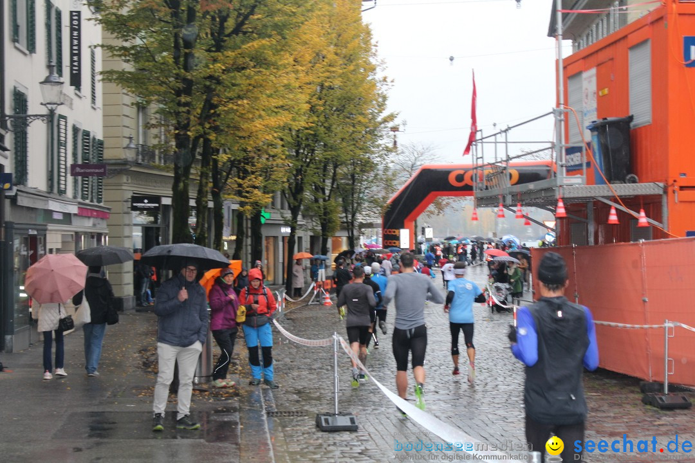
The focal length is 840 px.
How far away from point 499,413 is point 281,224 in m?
40.9

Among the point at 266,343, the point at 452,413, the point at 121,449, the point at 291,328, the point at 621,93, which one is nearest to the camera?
the point at 121,449

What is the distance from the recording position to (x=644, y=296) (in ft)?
37.1

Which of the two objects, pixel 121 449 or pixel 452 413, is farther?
pixel 452 413

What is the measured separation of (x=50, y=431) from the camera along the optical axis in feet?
28.1

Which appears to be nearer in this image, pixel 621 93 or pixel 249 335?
pixel 249 335

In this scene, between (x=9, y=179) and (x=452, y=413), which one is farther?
(x=9, y=179)

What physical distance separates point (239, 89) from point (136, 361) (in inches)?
205

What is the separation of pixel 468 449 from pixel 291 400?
4563mm

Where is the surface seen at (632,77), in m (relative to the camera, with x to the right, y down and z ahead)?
(4.87, -2.63, 14.30)

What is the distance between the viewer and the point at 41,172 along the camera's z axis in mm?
19781

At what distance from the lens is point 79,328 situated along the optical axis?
21.1 metres

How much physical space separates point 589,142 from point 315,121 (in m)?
19.9

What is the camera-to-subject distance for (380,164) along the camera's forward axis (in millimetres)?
41750

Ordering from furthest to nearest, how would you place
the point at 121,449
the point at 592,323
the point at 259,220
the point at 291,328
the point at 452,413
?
the point at 259,220 > the point at 291,328 > the point at 452,413 > the point at 121,449 > the point at 592,323

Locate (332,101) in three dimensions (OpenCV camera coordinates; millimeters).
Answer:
(-646, -5566, 35750)

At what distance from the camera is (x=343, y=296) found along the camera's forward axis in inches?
484

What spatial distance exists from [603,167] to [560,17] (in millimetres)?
2713

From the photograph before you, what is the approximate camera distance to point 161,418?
873cm

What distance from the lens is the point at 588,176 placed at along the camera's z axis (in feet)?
53.4

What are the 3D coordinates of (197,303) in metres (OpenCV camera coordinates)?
(-1.60, 0.77, 8.94)

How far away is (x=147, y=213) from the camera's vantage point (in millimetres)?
31562

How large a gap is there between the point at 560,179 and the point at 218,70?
6274 mm
